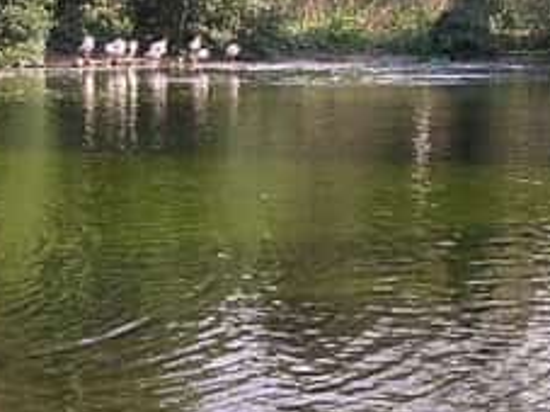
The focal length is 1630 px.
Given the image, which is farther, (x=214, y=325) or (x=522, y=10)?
(x=522, y=10)

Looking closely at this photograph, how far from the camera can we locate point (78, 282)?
13.3 meters

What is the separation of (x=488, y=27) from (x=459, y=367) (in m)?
33.1

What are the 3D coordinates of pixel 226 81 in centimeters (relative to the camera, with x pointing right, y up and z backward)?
(-109, 281, -3666)

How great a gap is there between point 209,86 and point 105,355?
80.8 ft

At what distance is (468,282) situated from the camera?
13381mm

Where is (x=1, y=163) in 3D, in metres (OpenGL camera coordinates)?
(-3.56, 0.55, -21.05)

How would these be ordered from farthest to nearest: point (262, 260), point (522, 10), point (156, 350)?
point (522, 10), point (262, 260), point (156, 350)

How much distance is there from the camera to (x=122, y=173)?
20.1 m

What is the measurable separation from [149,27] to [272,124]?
62.3 feet

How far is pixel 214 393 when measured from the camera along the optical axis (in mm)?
9994

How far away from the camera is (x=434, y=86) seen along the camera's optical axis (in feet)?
113

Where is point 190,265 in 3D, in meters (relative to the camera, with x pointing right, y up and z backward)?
(-0.73, -0.51, -14.07)

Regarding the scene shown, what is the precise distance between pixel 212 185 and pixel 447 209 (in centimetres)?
319

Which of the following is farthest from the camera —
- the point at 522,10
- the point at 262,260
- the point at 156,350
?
the point at 522,10

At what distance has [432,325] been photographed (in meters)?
11.8

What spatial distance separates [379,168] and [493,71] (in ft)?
61.1

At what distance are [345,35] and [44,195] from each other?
91.3 feet

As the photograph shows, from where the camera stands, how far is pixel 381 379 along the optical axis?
33.9ft

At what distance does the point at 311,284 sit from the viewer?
43.6 feet

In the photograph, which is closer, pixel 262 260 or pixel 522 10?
pixel 262 260

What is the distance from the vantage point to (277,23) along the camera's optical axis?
4430cm
